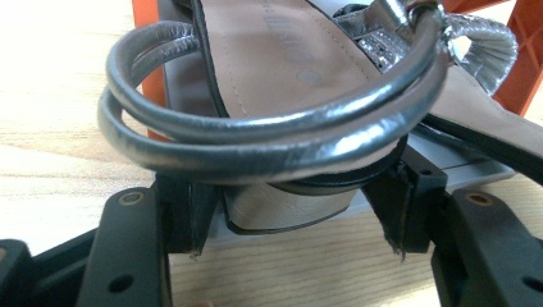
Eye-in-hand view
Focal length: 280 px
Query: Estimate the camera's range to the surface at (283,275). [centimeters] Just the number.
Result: 11.2
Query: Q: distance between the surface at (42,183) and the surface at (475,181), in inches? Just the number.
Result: 8.5
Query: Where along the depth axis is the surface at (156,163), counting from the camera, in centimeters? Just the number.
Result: 6.0
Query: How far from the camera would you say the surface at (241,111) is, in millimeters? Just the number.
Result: 76
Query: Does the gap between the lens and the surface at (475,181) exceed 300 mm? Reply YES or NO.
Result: NO.
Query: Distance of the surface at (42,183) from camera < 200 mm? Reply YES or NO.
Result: YES.
